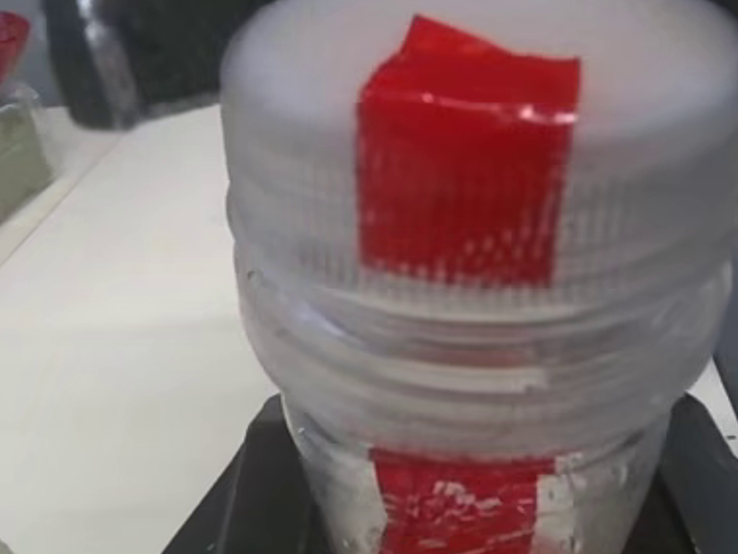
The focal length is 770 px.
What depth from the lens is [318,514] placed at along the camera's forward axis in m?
0.06

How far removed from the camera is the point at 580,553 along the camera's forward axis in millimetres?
59

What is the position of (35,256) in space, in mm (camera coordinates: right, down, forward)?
(-206, -13, 478)

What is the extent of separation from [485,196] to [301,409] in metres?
0.02

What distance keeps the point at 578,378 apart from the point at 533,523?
0.039ft

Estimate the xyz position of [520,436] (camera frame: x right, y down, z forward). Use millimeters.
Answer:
(10, 11, 52)

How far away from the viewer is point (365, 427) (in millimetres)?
54

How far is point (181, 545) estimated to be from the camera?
6.1 cm

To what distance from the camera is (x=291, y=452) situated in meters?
0.07

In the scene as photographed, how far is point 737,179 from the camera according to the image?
54 millimetres

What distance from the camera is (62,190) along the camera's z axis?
0.56 metres

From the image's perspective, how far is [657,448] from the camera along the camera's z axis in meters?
0.06

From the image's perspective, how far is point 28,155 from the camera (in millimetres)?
562

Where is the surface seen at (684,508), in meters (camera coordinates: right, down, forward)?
(0.025, 0.018, 0.058)
